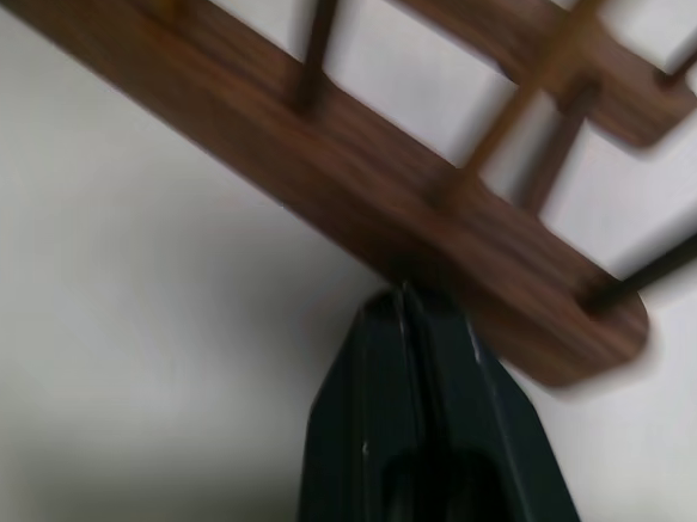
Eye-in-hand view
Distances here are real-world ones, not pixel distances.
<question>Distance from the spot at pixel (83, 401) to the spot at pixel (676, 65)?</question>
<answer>7.6 in</answer>
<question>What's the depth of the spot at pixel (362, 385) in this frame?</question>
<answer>2.5 in</answer>
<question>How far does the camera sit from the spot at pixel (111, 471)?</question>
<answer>3.3 in</answer>
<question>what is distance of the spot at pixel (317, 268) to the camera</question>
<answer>4.2 in</answer>
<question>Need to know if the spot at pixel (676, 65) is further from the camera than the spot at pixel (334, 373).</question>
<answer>Yes</answer>
